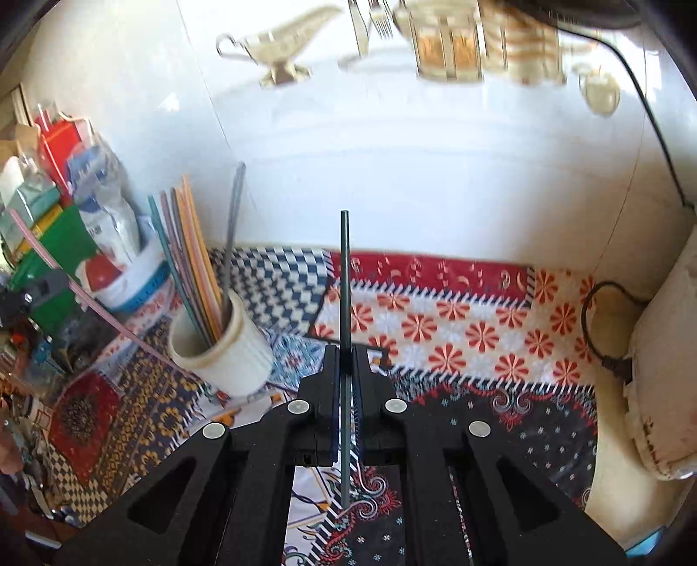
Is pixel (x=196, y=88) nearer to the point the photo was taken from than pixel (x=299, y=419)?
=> No
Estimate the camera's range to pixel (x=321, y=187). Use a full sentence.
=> Pixel (x=321, y=187) is at a depth of 28.0 cm.
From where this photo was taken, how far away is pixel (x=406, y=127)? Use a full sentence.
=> The distance from the camera to pixel (x=406, y=127) is 19.9 cm.
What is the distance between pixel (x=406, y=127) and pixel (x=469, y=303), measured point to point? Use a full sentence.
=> Pixel (x=406, y=127) and pixel (x=469, y=303) are 20.5 cm apart.
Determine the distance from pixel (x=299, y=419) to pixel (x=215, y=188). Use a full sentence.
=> Pixel (x=215, y=188) lies at a distance from pixel (x=299, y=419) of about 35.1 cm.
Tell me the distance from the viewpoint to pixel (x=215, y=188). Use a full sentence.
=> The camera sees pixel (x=215, y=188) at a depth of 32.7 cm.
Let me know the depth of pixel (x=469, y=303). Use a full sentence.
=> The scene depth at pixel (x=469, y=303) is 29.0 cm.
